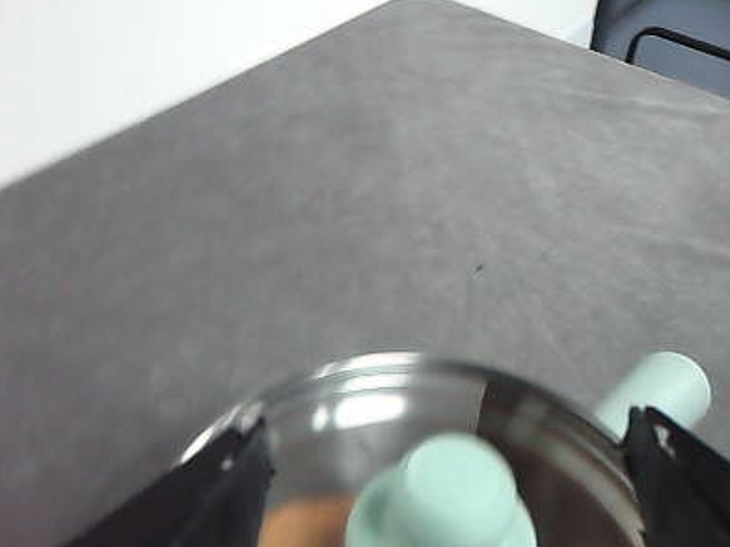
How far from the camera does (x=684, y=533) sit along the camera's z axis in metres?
0.097

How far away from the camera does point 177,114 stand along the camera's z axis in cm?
66.3

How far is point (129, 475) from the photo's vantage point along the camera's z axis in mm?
419

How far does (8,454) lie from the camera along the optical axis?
0.424 m

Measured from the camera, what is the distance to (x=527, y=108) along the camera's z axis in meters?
0.719

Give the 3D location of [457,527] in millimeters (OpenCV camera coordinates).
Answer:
(22, 59, 200)

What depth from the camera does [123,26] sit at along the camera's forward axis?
0.605 metres

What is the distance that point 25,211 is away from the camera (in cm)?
56.2

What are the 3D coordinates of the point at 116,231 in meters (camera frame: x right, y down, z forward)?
(-0.155, -0.027, 0.552)

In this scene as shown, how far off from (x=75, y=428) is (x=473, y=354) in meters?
0.214

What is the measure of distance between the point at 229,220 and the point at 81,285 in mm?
103

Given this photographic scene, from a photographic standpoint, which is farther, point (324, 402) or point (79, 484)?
point (79, 484)

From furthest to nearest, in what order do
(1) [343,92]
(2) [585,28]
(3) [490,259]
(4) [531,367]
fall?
(2) [585,28], (1) [343,92], (3) [490,259], (4) [531,367]

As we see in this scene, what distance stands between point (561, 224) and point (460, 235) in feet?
0.256

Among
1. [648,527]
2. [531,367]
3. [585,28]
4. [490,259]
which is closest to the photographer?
[648,527]

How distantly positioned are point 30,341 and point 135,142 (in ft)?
0.658

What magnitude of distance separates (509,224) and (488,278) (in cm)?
6.3

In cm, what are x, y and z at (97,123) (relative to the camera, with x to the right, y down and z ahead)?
(-18.9, -10.7, 62.3)

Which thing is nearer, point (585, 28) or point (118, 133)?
point (118, 133)

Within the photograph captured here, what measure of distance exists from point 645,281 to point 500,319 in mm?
114

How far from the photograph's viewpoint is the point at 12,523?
0.397 m

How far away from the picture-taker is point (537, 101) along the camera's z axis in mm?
732

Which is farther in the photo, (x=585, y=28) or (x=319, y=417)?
(x=585, y=28)
